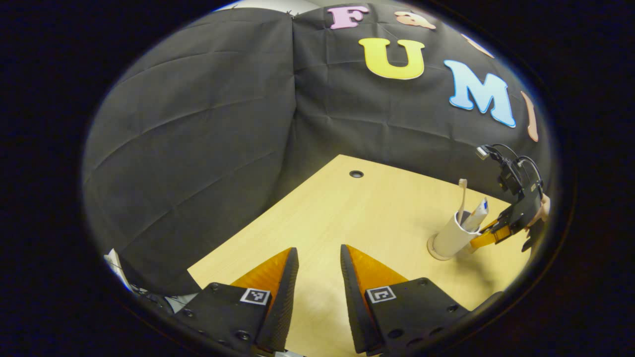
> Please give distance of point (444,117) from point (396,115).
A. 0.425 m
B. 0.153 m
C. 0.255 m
C
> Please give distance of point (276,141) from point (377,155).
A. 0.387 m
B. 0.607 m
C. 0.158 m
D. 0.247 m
B
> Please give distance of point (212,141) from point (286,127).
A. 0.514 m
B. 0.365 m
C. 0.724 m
A
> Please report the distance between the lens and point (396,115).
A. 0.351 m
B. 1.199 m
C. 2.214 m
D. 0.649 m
D
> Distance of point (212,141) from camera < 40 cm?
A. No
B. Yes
A
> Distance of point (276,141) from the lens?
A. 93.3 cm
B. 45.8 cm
A
